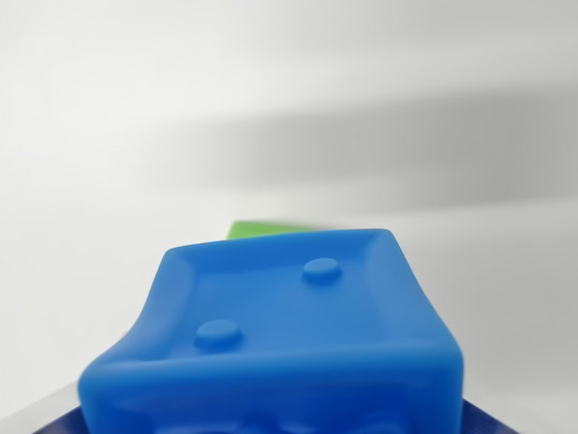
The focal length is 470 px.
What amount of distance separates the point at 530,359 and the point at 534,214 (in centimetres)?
10.3

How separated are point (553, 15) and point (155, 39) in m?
0.221

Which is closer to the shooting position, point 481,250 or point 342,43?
point 342,43

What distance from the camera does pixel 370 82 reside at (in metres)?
0.274

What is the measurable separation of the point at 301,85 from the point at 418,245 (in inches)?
4.83

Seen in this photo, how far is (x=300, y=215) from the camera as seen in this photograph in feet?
0.972

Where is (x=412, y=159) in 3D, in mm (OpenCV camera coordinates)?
(74, -34, 285)

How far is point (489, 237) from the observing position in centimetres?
29.9

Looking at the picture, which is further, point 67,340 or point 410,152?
point 67,340

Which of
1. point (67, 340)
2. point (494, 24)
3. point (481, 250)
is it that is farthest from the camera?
point (67, 340)

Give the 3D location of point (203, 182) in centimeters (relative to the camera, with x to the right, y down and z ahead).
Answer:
(-5.2, -2.1, 29.2)

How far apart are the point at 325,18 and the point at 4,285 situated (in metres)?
0.263

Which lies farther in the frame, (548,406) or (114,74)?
(548,406)

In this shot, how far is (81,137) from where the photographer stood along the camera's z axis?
0.286m

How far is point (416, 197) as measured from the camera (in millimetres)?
292

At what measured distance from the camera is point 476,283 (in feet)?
1.009

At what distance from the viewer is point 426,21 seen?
0.866 feet

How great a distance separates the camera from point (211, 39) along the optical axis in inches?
10.58

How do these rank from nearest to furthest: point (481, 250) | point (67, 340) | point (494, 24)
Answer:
1. point (494, 24)
2. point (481, 250)
3. point (67, 340)

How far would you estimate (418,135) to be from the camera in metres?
0.281

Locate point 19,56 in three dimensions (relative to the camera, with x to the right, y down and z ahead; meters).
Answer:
(-0.153, -0.091, 0.273)

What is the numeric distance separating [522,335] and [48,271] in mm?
315

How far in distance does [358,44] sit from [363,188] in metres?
0.083
